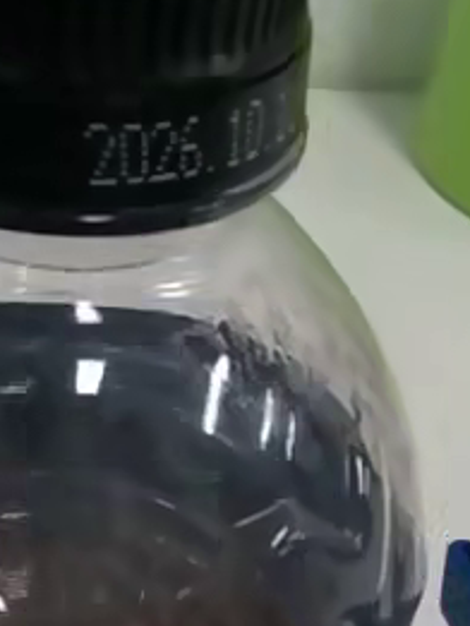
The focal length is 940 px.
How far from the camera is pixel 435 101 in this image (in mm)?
400

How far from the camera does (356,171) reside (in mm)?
404

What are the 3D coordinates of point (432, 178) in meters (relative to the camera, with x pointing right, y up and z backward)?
(0.080, 0.055, -0.402)

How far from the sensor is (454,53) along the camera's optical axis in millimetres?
383

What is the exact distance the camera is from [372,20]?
448mm

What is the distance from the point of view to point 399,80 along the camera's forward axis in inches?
18.50

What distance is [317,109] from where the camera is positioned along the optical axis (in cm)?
44.4

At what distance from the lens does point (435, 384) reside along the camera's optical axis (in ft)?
0.98

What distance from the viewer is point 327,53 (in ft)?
1.49

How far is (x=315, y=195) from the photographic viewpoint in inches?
15.08

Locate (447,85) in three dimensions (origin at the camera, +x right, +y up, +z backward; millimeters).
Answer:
(83, 90, -387)

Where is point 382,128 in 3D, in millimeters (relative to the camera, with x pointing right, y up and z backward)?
(65, 84, -440)
